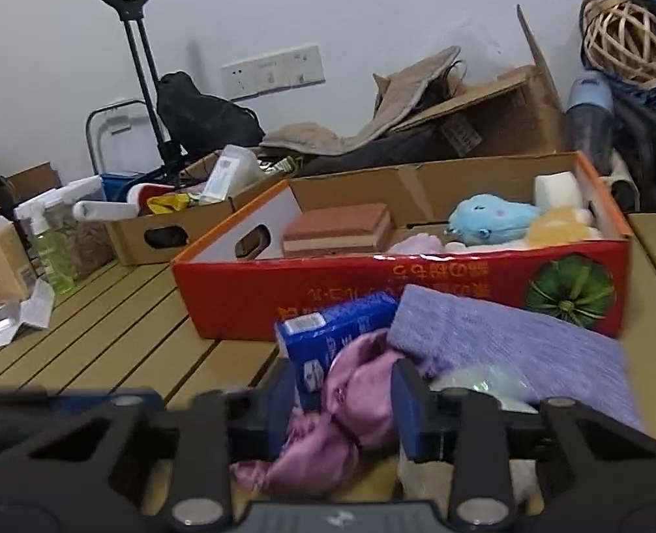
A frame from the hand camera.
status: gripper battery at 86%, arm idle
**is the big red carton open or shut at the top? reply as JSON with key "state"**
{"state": "open"}

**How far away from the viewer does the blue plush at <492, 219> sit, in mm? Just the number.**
407

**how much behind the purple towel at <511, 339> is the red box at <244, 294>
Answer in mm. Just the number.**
134

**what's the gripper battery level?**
The gripper battery is at 86%.

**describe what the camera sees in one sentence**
A gripper faces a cluttered slatted surface with a red carton of soft items, purple fabrics and a small blue box in front, and bottles, bags and cardboard behind against a white wall.

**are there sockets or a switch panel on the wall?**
Yes, on the back wall.

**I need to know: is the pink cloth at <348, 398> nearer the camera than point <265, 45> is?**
Yes

